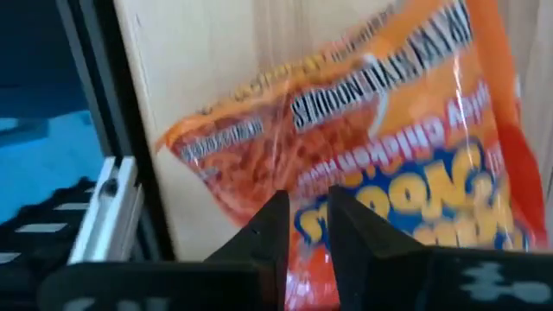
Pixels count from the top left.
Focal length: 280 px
Operator: Looking at this photo, what's the depth of the spot at (292, 187) (inches)? Reply in plain English.
Robot: It's roughly 4.2 inches from the lens.
Operator: Hey, which is nearer the camera, the spot at (308, 282) or the spot at (477, 167)? Reply in plain English.
Robot: Closer: the spot at (477, 167)
Operator: What is the distance between the spot at (308, 282) and the spot at (477, 167), measured point to point (inches)? Reply in plain English.
Robot: It's about 3.0 inches.
Operator: nearer the camera? the spot at (196, 149) or the spot at (448, 85)
Reply in plain English.
Robot: Looks like the spot at (448, 85).
Operator: What's the z-distance of the spot at (320, 284) from the camera (inches)? Reply in plain English.
Robot: 4.5 inches from the camera.
Operator: How far from the camera would you say the spot at (238, 135) is (inches)? Reply in plain English.
Robot: Looks like 4.1 inches.
Operator: What is the direct line distance between the spot at (238, 135) and the spot at (320, 284) (inches)? Reply in plain English.
Robot: It comes to 2.7 inches.
